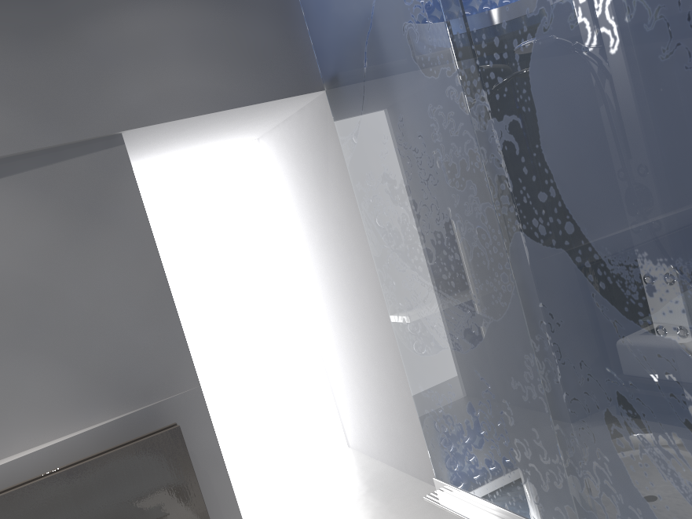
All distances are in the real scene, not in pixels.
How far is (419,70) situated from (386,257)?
0.93m

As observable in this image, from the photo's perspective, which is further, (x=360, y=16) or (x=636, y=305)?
(x=360, y=16)

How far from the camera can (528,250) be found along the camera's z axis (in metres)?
2.24

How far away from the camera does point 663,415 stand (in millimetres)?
1935

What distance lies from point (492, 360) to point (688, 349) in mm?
921

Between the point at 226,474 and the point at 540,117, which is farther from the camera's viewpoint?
the point at 226,474

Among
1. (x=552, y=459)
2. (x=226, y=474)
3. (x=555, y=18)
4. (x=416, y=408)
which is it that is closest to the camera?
(x=555, y=18)

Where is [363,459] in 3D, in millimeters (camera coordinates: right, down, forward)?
(102, 1184, 4089)

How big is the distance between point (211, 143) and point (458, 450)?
209 cm

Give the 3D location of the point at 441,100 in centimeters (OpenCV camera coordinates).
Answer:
(33, -56, 247)

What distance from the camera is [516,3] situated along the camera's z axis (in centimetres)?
199

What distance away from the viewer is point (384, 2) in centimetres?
261

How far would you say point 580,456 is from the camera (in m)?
2.30

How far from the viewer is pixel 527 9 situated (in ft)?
6.43

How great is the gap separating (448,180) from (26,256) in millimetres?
1640

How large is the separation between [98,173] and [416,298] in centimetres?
142

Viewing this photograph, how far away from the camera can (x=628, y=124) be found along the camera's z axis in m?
1.77

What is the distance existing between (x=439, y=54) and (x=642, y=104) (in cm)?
86

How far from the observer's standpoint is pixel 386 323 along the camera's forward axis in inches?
134

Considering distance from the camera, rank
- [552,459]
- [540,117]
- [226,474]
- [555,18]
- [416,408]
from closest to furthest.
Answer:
[555,18] < [540,117] < [552,459] < [226,474] < [416,408]

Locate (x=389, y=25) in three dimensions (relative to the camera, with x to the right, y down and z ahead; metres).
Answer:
(0.16, -0.87, 2.62)

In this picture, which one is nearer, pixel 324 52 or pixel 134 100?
pixel 134 100

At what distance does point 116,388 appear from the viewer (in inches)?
110
